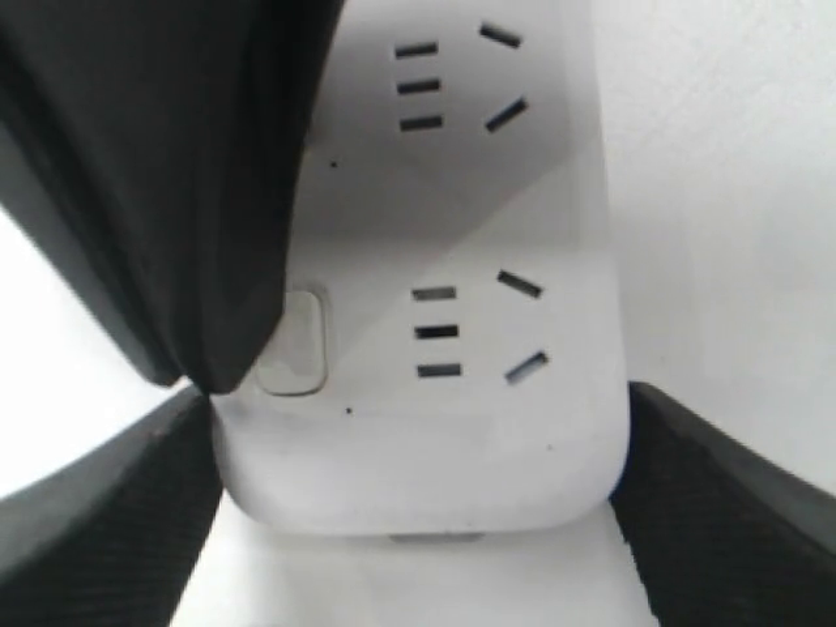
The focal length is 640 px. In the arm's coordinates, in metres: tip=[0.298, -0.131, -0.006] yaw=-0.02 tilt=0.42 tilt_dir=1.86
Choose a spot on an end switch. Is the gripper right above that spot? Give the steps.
End switch: at (295, 344)
Spot straight below the gripper: (424, 456)
Gap right in the picture: about -0.017 m
Gap up in the picture: about 0.022 m
Picture right, in the arm's axes = (cos(yaw), sin(yaw)) = (cos(-0.02), sin(-0.02)) = (1.000, -0.020)
Picture up, in the arm's axes = (-sin(yaw), cos(yaw)) = (0.020, 1.000)
Move = gap right * picture right + gap up * picture up = -0.017 * (1.000, -0.020) + 0.022 * (0.020, 1.000) = (-0.017, 0.022) m
New position = tip + move = (0.298, -0.131) + (-0.017, 0.022) = (0.281, -0.109) m
Distance to move = sqrt((-0.017)^2 + 0.022^2) = 0.028 m
Lined up (within 0.02 m)? 0.028 >= 0.02, so no
